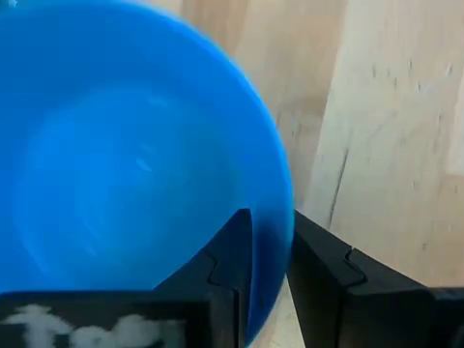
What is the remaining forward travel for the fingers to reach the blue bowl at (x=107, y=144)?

Roughly 34 mm

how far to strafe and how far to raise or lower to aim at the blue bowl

Left 68 mm, up 20 mm

